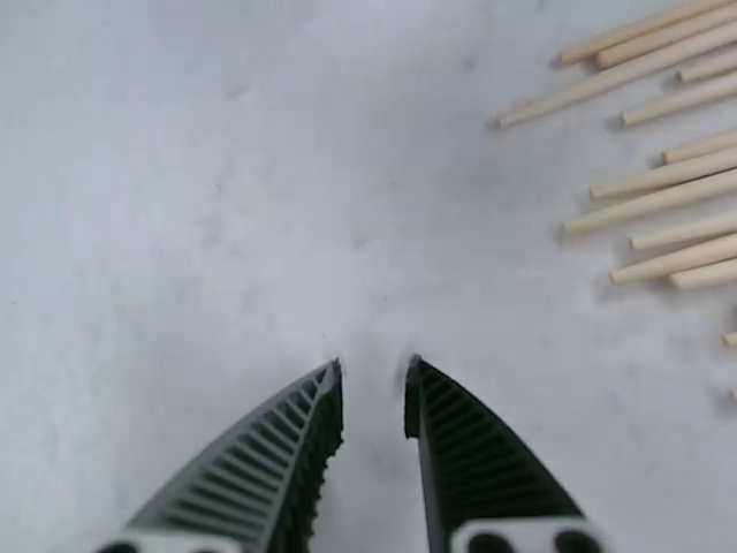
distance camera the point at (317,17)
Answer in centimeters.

21.7 cm.

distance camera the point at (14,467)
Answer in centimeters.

21.2 cm.

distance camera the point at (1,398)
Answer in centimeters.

22.0 cm.

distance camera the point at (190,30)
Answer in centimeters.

23.7 cm.

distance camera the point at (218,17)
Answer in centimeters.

23.3 cm.

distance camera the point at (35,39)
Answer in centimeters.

26.7 cm.

